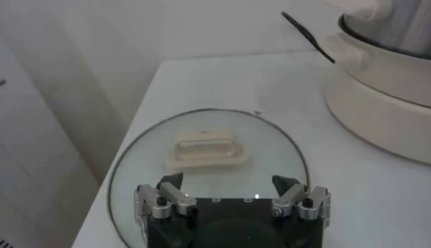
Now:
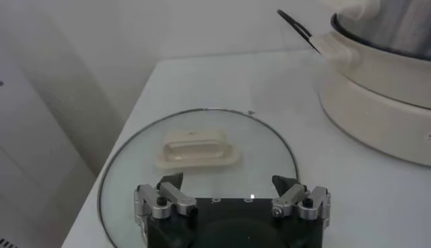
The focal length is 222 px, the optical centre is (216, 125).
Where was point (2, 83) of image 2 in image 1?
[4, 82]
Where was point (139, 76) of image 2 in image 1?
[143, 77]
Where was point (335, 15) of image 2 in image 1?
[343, 17]
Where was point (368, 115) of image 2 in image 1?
[375, 115]
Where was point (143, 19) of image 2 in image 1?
[148, 20]
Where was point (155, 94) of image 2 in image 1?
[160, 94]
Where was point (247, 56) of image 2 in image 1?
[251, 58]
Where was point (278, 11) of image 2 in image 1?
[282, 13]
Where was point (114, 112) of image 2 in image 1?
[116, 113]
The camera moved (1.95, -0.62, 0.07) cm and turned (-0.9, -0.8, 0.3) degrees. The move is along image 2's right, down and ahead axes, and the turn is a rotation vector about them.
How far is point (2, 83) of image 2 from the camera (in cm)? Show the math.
Same point in image 1: (4, 82)
Lens distortion: small
Without the rotation = (4, 82) rotated by (0.9, 0.8, -0.3) degrees = (9, 80)
Parallax in x = 9 - 2 = 7 px, too small to triangulate
Estimated depth ~ 46.6 cm
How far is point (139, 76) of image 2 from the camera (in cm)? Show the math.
Same point in image 1: (143, 77)
Lens distortion: small
Without the rotation = (143, 77) rotated by (0.9, 0.8, -0.3) degrees = (146, 74)
Parallax in x = 146 - 139 = 7 px, too small to triangulate
Estimated depth ~ 67.3 cm
